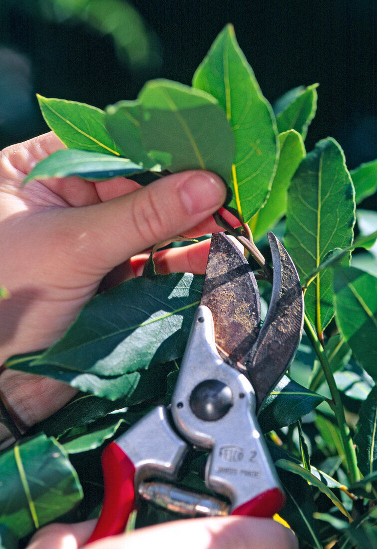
Input: How much farther away does the spot at x=23, y=152 sit than the pruning shears at x=214, y=400? In metres, please.
Output: Around 0.081 m
Input: the depth at the plant stem at x=337, y=404? In metres, please.
Output: Around 0.272 m
Input: How far away from the viewer does the blade pivot bolt at x=211, y=400 sit? In metres, please.
Output: Around 0.248 m
Input: How far into the scene is the curved blade at x=277, y=325, counting from the camera? In metres, please.
Output: Around 0.257 m
Input: the depth at the green leaf at x=243, y=120? In metres, please.
Output: Around 0.234 m
Input: Give me the direct distance from the pruning shears at x=214, y=400 to the green leaf at x=243, y=120. In metres, please.
Output: Around 0.111 m
Input: I need the actual distance from the curved blade at x=277, y=325 to the blade pivot bolt at x=211, y=400, not the on-screen one. In metres, please.
Output: Around 0.042 m
